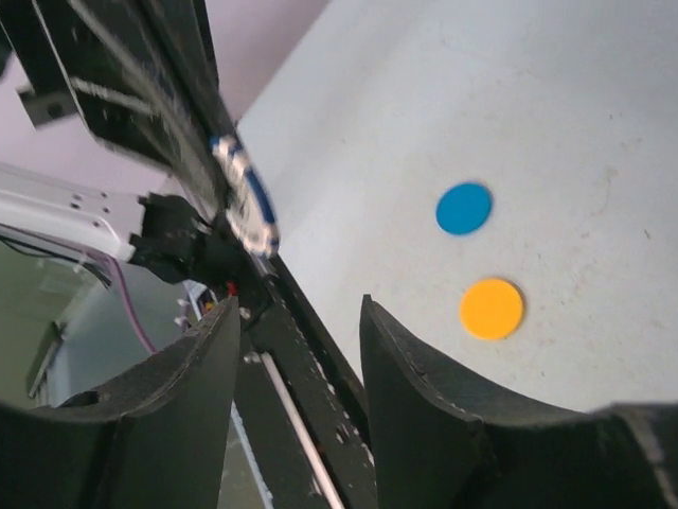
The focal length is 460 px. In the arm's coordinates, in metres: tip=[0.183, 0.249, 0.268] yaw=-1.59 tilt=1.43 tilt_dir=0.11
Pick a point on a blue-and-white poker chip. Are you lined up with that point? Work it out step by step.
Blue-and-white poker chip: pixel (251, 212)
Going straight down, the gripper lands at: (540, 407)
Gap right in the picture ≈ 0.005 m (measured in the arm's xy plane; from this camera angle, the point appears left of the landing spot)
Gap up in the picture ≈ 0.022 m
Picture right, in the arm's axes = (cos(yaw), sin(yaw)) = (cos(-1.59), sin(-1.59)) = (-0.019, -1.000)
Picture up, in the arm's axes = (-sin(yaw), cos(yaw)) = (1.000, -0.019)
Move = gap right × picture right + gap up × picture up = 0.005 × (-0.019, -1.000) + 0.022 × (1.000, -0.019) = (0.022, -0.005) m
Target = tip + move = (0.183, 0.249) + (0.022, -0.005) = (0.205, 0.244) m
Distance to move = √(0.022² + (-0.005)²) = 0.023 m
Lined up (within 0.02 m)? 0.023 ≥ 0.02, so no
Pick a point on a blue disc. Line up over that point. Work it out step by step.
Blue disc: pixel (466, 204)
Going straight down, the gripper lands at: (540, 407)
Gap right in the picture ≈ -0.021 m
Gap up in the picture ≈ 0.179 m
Picture right, in the arm's axes = (cos(yaw), sin(yaw)) = (cos(-1.59), sin(-1.59)) = (-0.019, -1.000)
Picture up, in the arm's axes = (-sin(yaw), cos(yaw)) = (1.000, -0.019)
Move = gap right × picture right + gap up × picture up = -0.021 × (-0.019, -1.000) + 0.179 × (1.000, -0.019) = (0.179, 0.018) m
Target = tip + move = (0.183, 0.249) + (0.179, 0.018) = (0.362, 0.267) m
Distance to move = √(0.179² + 0.018²) = 0.180 m
Lined up already (within 0.02 m)? 0.180 ≥ 0.02, so no
